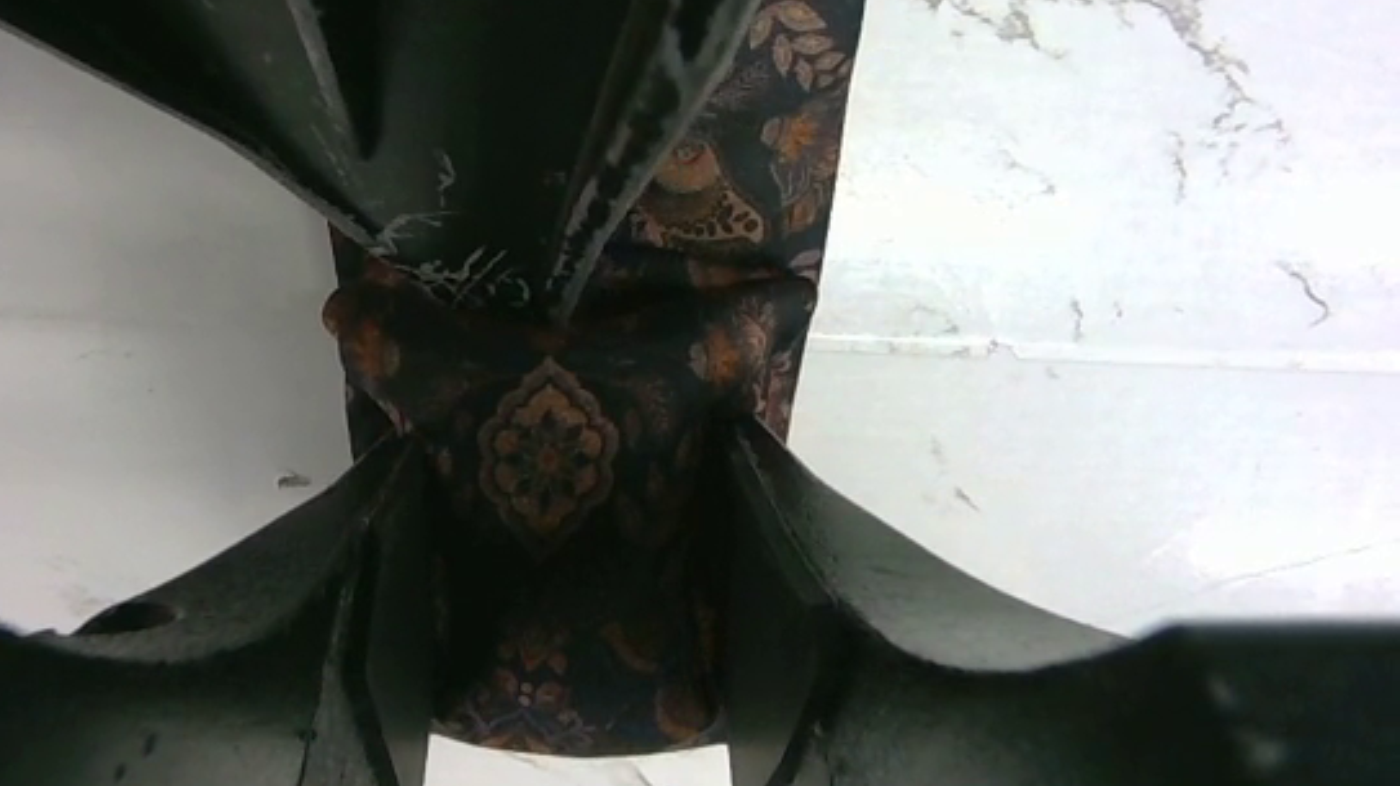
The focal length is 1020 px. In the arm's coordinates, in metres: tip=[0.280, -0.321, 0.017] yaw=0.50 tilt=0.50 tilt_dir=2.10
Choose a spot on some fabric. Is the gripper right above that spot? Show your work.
Fabric: at (578, 547)
Going straight down, the gripper lands at: (578, 419)
Error right in the picture: about 0.000 m
Error up in the picture: about 0.001 m
Picture right, in the arm's axes = (cos(yaw), sin(yaw)) = (cos(0.50), sin(0.50)) = (0.878, 0.479)
Picture up, in the arm's axes = (-sin(yaw), cos(yaw)) = (-0.479, 0.878)
Move = error right * picture right + error up * picture up = 0.000 * (0.878, 0.479) + 0.001 * (-0.479, 0.878) = (0.000, 0.001) m
Target = tip + move = (0.280, -0.321) + (0.000, 0.001) = (0.280, -0.320) m
Distance to move = sqrt(0.000^2 + 0.001^2) = 0.001 m
Lined up (within 0.02 m)? 0.001 < 0.02, so yes
